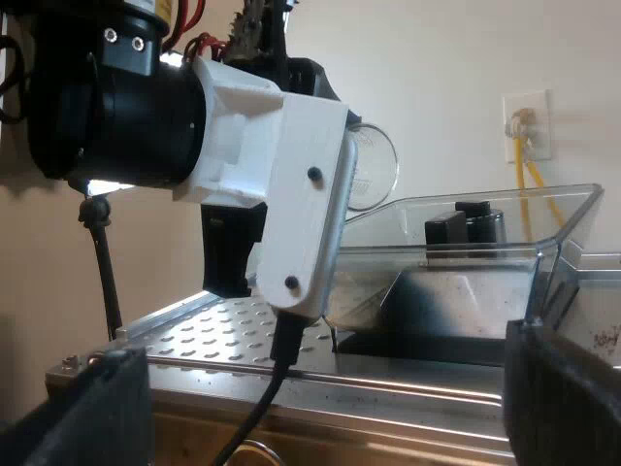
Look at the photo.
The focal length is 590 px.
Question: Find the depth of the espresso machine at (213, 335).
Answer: approx. 37.1 cm

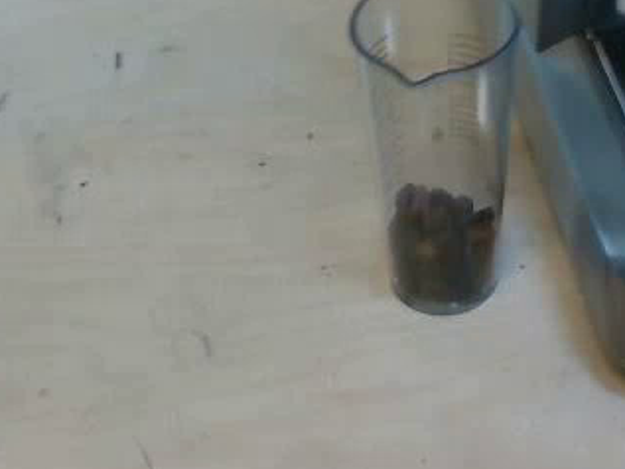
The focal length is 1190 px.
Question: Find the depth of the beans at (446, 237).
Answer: approx. 40.6 cm

